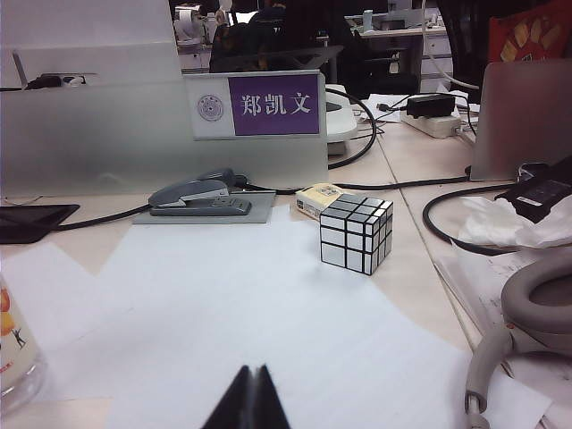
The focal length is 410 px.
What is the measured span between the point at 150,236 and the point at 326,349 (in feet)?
0.938

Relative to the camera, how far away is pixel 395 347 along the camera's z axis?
31.9cm

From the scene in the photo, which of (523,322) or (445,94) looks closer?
(523,322)

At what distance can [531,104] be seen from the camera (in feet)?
1.762

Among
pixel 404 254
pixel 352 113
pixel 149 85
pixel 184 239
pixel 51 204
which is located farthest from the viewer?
pixel 352 113

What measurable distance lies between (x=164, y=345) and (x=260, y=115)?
1.101 ft

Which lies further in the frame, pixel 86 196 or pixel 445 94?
pixel 445 94

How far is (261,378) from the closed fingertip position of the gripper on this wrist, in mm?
219

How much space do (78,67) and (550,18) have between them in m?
0.729

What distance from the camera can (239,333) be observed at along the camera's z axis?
1.124 ft

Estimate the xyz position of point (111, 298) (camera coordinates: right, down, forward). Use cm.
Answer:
(-17.6, 8.3, 40.0)

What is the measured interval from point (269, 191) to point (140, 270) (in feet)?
0.720

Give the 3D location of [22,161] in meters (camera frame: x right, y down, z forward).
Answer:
(-0.415, -0.080, 0.632)

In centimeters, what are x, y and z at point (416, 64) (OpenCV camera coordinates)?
(113.8, -134.4, 369.5)

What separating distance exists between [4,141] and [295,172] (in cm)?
44.3

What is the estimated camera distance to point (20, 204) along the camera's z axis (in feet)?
2.056

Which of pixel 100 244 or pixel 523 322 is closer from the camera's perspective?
pixel 523 322

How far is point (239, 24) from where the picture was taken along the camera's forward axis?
2844 mm

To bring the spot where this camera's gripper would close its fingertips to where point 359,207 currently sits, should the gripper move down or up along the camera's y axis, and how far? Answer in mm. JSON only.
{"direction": "up", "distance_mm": 43}

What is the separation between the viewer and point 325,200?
50.0 centimetres

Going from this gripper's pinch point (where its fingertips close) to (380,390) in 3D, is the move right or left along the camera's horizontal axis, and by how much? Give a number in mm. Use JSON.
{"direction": "right", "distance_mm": 71}

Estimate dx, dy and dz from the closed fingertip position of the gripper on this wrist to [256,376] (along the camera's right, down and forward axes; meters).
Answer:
(-0.016, 0.084, 0.206)

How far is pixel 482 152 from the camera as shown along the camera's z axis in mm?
572

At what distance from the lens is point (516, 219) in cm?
43.9

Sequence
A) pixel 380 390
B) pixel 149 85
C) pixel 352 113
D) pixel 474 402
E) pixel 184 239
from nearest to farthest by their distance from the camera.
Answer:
pixel 474 402
pixel 380 390
pixel 184 239
pixel 149 85
pixel 352 113

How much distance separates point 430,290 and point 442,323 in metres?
0.044

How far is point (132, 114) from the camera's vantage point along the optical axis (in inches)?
22.85
